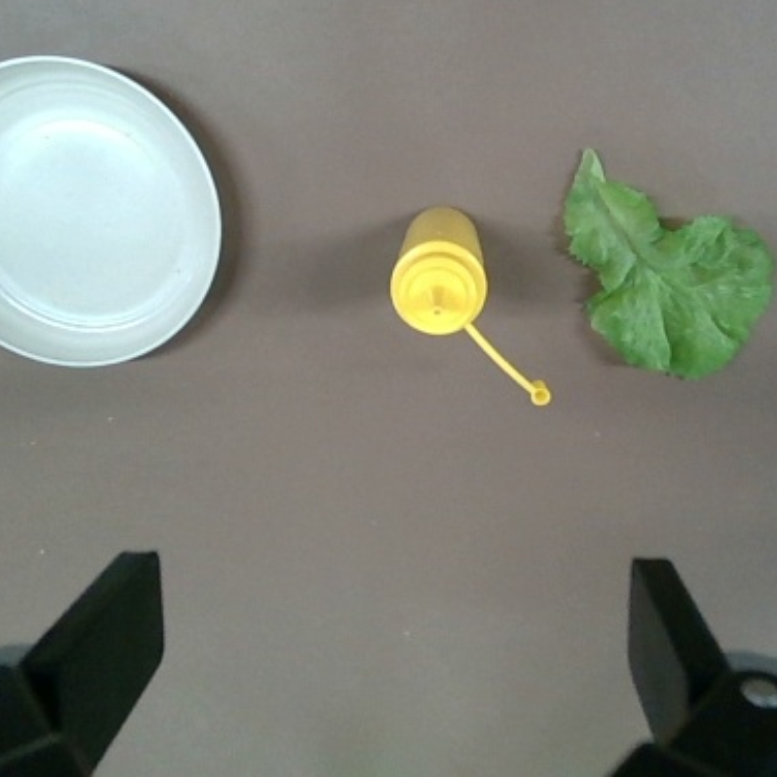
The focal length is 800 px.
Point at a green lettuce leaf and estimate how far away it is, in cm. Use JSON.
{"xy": [674, 282], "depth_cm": 52.5}
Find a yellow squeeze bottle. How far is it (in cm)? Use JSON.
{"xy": [439, 271], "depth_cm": 38.4}
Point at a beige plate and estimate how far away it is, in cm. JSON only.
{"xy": [63, 209], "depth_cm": 52.0}
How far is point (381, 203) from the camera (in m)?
0.53
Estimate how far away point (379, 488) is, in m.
0.58
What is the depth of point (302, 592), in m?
0.60
